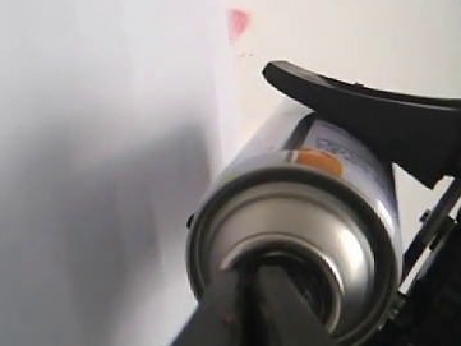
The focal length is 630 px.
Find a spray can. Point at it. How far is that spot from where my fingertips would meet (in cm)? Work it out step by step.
Where the fingertips would meet: at (252, 339), depth: about 12.0 cm
Spray can: at (304, 201), depth: about 14.5 cm
Forward = object depth - fingertip depth = 14.5 - 12.0 = 2.5 cm
Right of the fingertips: about 1.2 cm
Down from the fingertips: about -2.5 cm
Straight-line distance = sqrt(forward^2 + right^2 + down^2) = sqrt(2.5^2 + 1.2^2 + (-2.5)^2) = 3.7 cm
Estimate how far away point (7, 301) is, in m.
0.21
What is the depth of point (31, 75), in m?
0.21
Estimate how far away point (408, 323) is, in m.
0.20
